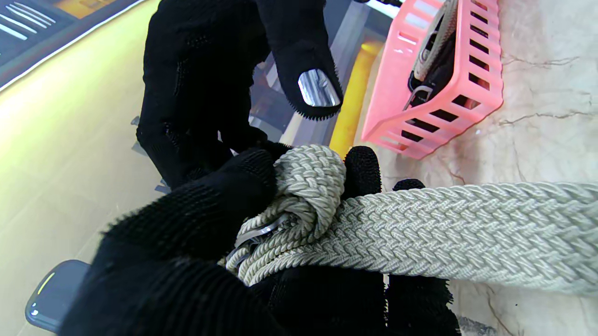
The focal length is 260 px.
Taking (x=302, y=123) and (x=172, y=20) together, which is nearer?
(x=172, y=20)

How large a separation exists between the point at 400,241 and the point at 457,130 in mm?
216

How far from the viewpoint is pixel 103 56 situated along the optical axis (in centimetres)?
51.5

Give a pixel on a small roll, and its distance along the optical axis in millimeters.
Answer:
[308,186], 100 millimeters

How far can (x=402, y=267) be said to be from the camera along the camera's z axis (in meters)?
0.097

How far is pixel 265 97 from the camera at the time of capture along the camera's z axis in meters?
0.625

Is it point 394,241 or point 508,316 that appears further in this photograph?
point 508,316

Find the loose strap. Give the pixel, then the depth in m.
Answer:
(466,233), 0.091 m

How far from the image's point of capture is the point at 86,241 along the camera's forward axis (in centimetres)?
37.3

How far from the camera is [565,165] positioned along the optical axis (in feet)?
0.502

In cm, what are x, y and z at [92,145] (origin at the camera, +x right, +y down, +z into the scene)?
(-34.0, -5.3, 43.2)

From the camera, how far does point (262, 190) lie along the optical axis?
0.295 feet

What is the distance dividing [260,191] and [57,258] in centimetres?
42.6

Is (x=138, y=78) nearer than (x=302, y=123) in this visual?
Yes

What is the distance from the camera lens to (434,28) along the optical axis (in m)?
0.337

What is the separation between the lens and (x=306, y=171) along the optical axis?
0.104 meters

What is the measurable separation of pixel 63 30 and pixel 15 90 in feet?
0.561

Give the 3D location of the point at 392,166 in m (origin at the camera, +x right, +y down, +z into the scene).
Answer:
(0.153, -0.016, 0.392)

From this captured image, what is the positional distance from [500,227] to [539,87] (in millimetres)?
180
